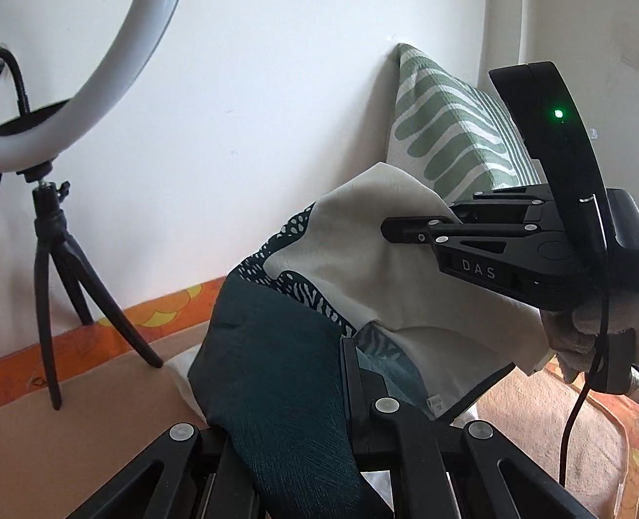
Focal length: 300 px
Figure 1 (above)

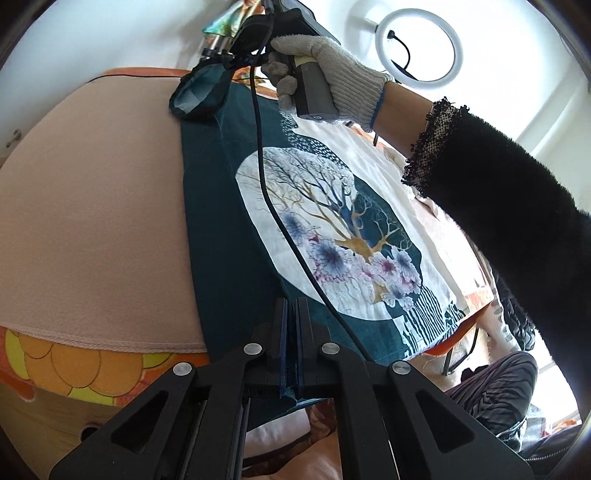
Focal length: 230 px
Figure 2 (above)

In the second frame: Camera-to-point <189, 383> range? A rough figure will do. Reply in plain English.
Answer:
Somewhere near 56 millimetres.
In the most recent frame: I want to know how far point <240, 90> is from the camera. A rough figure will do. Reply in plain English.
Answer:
390 millimetres from the camera.
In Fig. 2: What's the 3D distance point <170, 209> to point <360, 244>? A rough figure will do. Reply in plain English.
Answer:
Best guess: 209 millimetres.
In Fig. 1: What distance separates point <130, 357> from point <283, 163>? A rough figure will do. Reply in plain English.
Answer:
It comes to 337 millimetres.
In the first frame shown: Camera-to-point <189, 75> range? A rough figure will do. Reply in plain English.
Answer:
About 278 millimetres.
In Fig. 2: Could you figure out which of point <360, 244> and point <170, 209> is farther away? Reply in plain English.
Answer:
Point <360, 244> sits farther back.
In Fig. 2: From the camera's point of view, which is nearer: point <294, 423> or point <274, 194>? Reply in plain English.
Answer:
point <274, 194>
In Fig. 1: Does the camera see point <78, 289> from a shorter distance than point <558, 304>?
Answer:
no
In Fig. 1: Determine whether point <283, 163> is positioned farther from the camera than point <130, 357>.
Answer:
yes
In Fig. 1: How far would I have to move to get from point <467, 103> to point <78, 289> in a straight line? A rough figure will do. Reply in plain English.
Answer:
~725 millimetres
